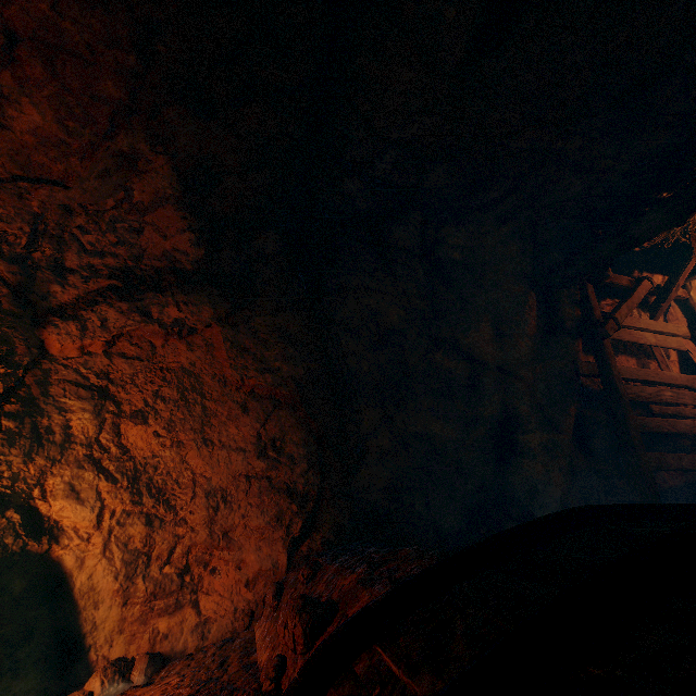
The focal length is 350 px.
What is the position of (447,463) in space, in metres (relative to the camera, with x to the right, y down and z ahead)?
(1.31, 1.53, 4.59)

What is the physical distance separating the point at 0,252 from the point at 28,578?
10.1 feet

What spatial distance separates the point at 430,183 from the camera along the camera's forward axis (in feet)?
15.9

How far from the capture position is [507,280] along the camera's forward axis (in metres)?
5.71

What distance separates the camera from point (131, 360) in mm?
3809

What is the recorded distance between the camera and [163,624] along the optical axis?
3.20 m

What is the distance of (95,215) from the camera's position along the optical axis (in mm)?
3852

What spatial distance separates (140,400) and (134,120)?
2.71 meters

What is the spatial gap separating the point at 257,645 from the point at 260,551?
719 mm

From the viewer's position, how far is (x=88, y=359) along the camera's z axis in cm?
373

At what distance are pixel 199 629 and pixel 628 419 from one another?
582 centimetres

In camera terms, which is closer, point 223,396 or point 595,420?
point 223,396

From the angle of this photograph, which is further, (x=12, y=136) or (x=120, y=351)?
(x=120, y=351)

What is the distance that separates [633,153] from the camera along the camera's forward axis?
4.52m

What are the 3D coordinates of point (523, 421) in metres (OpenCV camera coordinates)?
(2.66, 1.11, 5.27)

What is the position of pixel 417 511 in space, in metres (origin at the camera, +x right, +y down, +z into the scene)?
(0.73, 1.72, 3.66)

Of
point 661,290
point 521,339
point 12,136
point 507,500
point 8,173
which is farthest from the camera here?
point 661,290

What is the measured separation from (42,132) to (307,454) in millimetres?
3775

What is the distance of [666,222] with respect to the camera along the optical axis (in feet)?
14.6

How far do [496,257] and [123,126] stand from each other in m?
5.24

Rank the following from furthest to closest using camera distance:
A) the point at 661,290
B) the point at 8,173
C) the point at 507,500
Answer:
the point at 661,290 > the point at 507,500 > the point at 8,173

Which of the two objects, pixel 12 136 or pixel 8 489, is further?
pixel 8 489

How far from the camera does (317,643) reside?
5.85 ft
